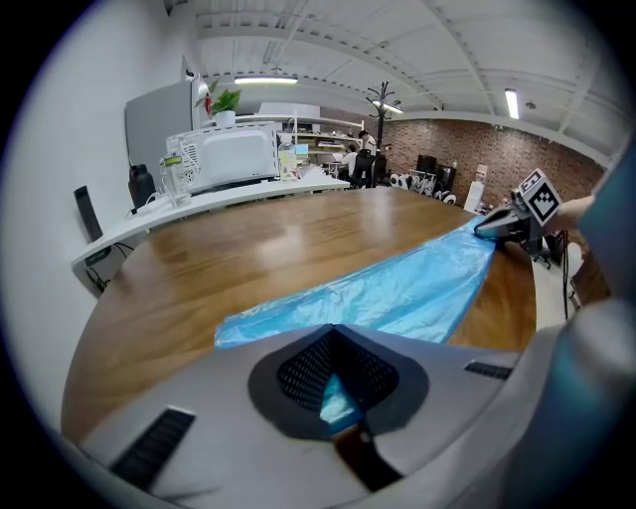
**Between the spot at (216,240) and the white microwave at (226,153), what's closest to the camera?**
The spot at (216,240)

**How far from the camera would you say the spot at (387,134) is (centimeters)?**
390.5 cm

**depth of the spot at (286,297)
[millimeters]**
140 mm

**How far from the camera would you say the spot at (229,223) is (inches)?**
11.6 in

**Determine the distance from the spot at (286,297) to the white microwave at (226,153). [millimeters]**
627 mm

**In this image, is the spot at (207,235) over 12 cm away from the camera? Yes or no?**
Yes

